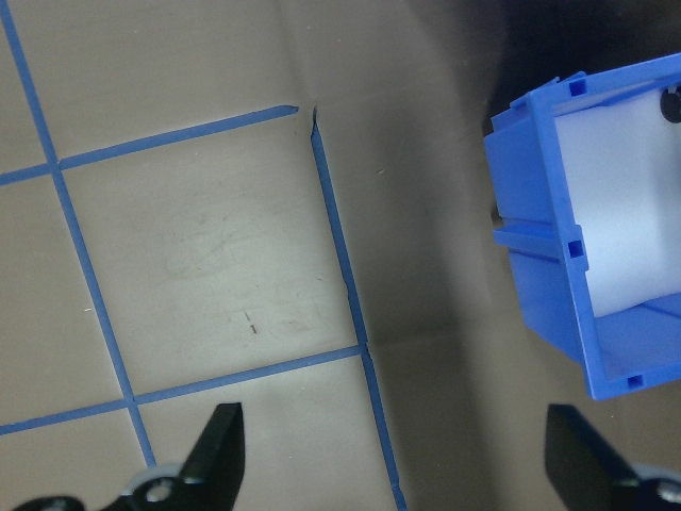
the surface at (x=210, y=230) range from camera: 46.6 centimeters.
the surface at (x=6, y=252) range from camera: 46.8 centimeters.
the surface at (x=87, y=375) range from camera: 48.9 centimeters.
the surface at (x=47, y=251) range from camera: 46.8 centimeters.
